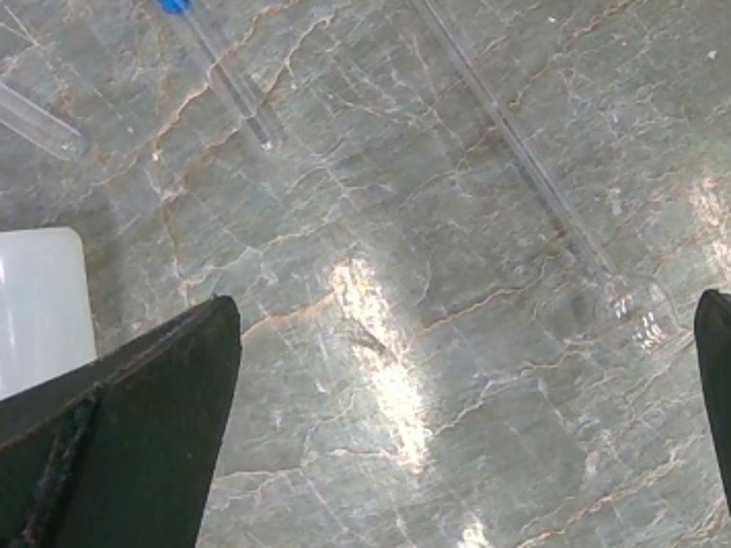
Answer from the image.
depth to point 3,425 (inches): 4
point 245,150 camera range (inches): 13
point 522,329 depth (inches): 12
